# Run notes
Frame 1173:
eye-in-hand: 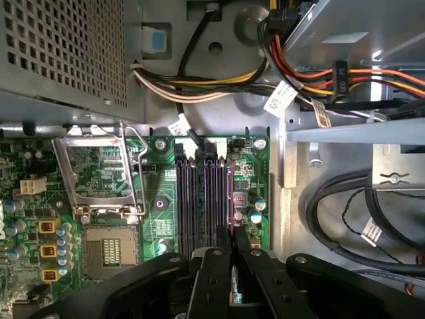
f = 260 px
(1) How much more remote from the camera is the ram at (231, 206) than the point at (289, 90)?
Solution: ~3.1 cm
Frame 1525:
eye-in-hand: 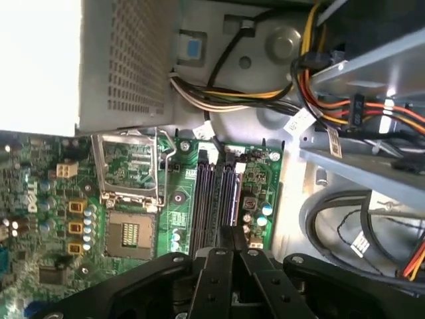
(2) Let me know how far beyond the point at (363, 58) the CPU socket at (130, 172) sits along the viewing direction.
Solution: ~10.5 cm
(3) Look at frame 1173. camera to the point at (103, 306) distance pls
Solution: ~7.7 cm
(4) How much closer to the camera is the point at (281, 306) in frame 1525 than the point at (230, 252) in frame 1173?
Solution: 5.2 cm
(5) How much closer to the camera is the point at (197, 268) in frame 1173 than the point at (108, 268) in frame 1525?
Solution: 11.5 cm
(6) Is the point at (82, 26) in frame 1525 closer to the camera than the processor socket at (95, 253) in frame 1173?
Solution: Yes
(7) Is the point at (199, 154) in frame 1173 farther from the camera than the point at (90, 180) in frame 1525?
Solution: No
